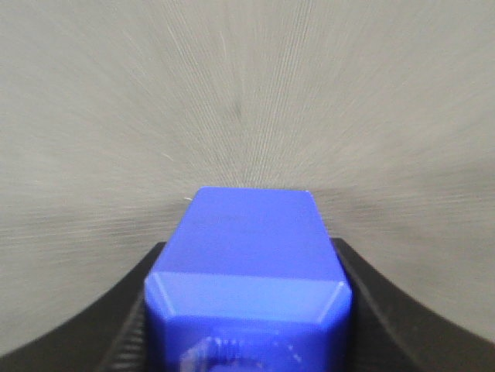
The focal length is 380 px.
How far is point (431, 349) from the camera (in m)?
0.063
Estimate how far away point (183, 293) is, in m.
0.082
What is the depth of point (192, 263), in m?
0.089
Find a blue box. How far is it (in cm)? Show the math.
Position in the image: (248, 294)
Edge pixels: (146, 279), (346, 279)
Size in pixels = 346 - 146 = 200 px
True size ≈ 4.4 cm
Depth = focal length * true size / size in pixels = 380 * 4.4 / 200 = 8.4 cm
